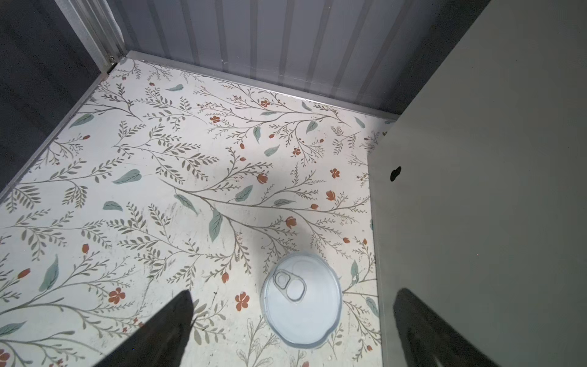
* **the pale blue can above/below tool axis (wrist cam):** 0.088 meters down
* **fingertips to the pale blue can along approach axis:** 0.059 meters
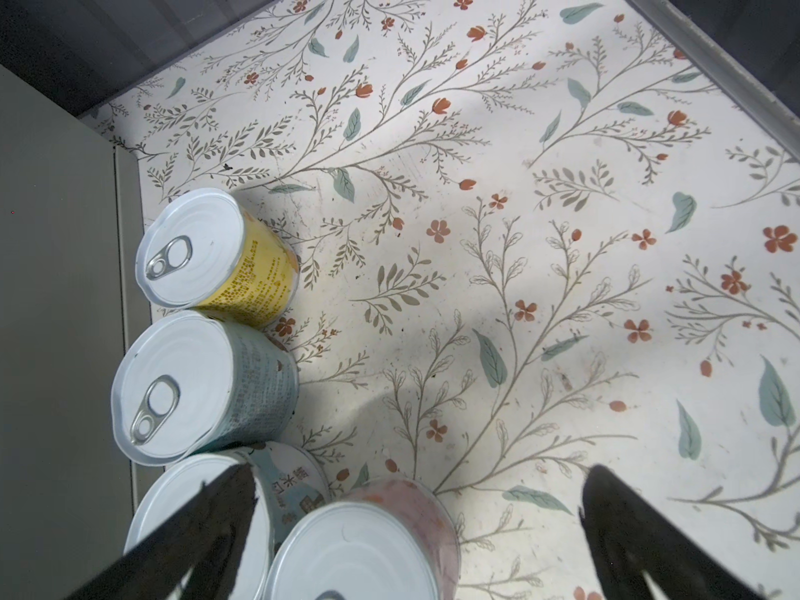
* **the pink can at pixel x=366, y=545 above/below tool axis (wrist cam):** 0.061 meters down
* **fingertips to the pink can at pixel x=366, y=545 along approach axis:** 0.018 meters
